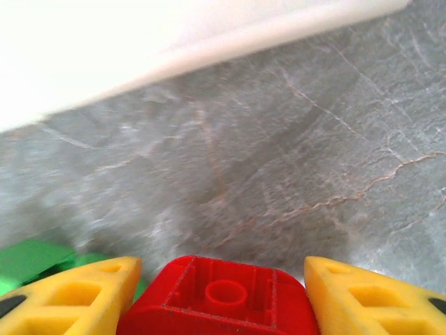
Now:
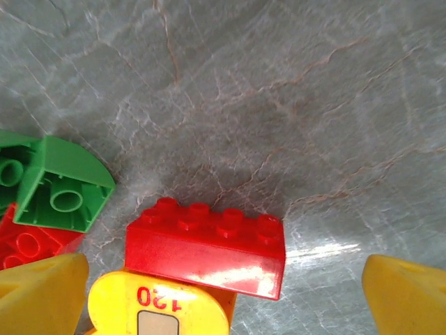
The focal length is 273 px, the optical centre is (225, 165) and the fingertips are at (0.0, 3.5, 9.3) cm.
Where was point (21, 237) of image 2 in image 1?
out of view
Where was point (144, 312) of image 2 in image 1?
out of view
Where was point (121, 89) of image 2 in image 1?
[158, 202]
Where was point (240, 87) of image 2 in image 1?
[292, 203]
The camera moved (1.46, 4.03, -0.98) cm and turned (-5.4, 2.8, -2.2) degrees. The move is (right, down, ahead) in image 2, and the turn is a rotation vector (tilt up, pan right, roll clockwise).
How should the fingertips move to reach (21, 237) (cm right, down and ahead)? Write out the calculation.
Same point in image 1: out of view, so can't triangulate
Depth by eye ≈ 13.0 cm
Right of the camera = (x - centre x) × depth / focal length = (21 - 225) × 13.0 / 273 = -9.7 cm
Down from the camera = (y - centre y) × depth / focal length = (237 - 165) × 13.0 / 273 = 3.4 cm
From the fingertips = (right, down, depth) - fingertips = (-9.7, 3.4, 13.0) - (0.0, 3.5, 9.3) = (-9.7, -0.1, 3.7) cm
Between the fingers? no
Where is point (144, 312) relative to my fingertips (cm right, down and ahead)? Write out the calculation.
Same point in image 1: out of view, so can't triangulate
Depth by eye ≈ 11.3 cm
Right of the camera = (x - centre x) × depth / focal length = (144 - 225) × 11.3 / 273 = -3.4 cm
Down from the camera = (y - centre y) × depth / focal length = (312 - 165) × 11.3 / 273 = 6.1 cm
From the fingertips = (right, down, depth) - fingertips = (-3.4, 6.1, 11.3) - (0.0, 3.5, 9.3) = (-3.4, 2.6, 2.0) cm
Between the fingers? no
